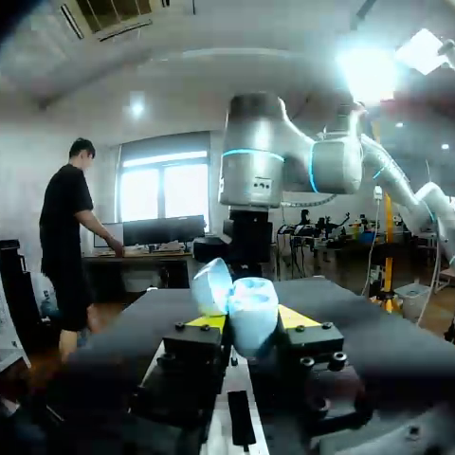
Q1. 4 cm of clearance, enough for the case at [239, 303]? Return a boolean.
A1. True

